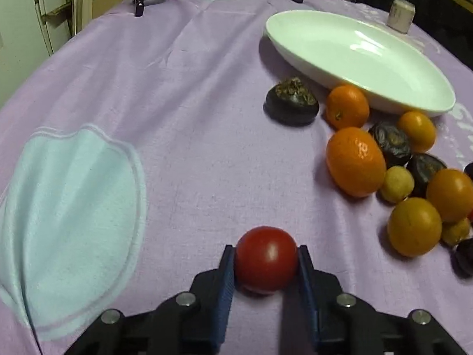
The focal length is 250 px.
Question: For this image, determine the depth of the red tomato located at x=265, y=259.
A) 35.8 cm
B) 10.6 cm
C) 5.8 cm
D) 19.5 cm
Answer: B

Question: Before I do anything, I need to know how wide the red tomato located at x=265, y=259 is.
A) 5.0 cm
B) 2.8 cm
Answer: B

